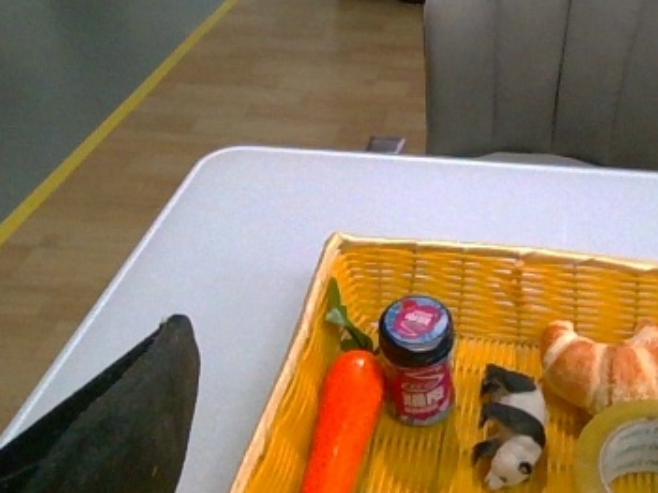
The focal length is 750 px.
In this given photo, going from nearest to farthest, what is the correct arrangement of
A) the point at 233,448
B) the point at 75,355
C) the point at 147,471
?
the point at 147,471, the point at 233,448, the point at 75,355

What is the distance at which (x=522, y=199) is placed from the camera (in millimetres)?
734

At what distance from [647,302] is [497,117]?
692 millimetres

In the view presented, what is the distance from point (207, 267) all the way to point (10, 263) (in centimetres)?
137.5

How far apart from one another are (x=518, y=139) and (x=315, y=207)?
54.8 cm

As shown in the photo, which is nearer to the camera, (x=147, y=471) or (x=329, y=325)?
(x=147, y=471)

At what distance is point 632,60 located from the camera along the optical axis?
1.015m

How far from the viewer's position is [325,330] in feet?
1.674

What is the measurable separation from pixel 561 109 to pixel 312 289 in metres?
0.748

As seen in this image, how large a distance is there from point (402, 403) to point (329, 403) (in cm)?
4.6

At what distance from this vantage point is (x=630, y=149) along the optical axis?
3.534 ft

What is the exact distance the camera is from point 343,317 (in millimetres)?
515

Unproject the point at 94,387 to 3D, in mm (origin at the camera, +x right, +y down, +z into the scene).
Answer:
(-26, 16, 89)

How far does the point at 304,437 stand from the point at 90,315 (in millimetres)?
258

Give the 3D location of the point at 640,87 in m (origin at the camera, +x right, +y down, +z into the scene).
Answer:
(0.448, -0.229, 1.022)

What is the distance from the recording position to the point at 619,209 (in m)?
0.710

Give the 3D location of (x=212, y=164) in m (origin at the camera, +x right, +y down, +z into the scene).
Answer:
(-0.123, -0.090, 0.821)

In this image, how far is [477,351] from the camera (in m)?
0.542

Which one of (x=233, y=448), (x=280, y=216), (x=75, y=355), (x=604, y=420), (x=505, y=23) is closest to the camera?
(x=604, y=420)

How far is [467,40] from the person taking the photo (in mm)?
1081

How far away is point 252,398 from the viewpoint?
545 mm

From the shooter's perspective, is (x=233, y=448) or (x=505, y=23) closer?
(x=233, y=448)

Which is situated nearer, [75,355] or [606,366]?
[606,366]
